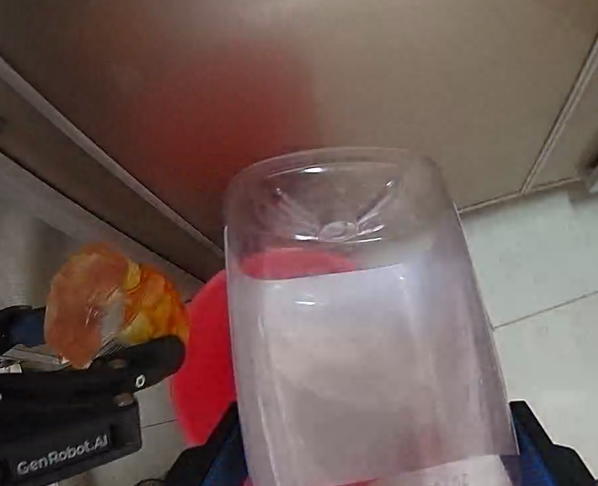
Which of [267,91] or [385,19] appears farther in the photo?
[267,91]

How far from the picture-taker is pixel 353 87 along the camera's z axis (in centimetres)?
19.5

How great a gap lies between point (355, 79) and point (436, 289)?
0.130 meters

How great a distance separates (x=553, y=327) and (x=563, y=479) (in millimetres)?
531

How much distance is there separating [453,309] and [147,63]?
146 mm

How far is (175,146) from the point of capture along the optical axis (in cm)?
20.3

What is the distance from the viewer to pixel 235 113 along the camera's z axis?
0.193 m

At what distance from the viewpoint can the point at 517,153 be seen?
0.282 metres

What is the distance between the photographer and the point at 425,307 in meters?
0.098

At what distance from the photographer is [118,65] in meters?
0.143

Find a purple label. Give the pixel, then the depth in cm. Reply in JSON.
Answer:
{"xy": [364, 366], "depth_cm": 9.3}

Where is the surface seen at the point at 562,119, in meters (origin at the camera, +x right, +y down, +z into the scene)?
(0.183, -0.097, 0.241)

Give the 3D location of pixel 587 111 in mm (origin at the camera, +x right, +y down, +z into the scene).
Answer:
(201, -105, 233)

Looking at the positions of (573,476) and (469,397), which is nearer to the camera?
(573,476)

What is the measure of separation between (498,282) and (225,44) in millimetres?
518

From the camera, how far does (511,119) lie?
240 millimetres

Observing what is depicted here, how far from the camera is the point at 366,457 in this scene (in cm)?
8.2

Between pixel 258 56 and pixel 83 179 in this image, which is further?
pixel 83 179
